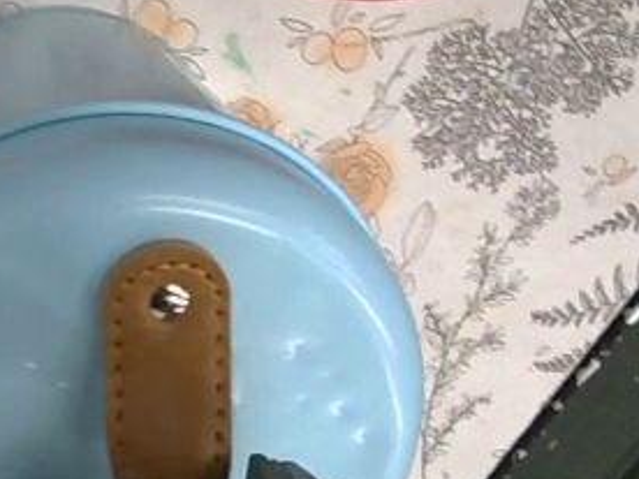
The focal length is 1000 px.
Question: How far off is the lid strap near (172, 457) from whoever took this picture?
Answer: 138 mm.

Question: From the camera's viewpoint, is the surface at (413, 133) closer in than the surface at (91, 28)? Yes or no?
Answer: No.

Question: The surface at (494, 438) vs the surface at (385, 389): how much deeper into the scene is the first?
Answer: 225 mm.

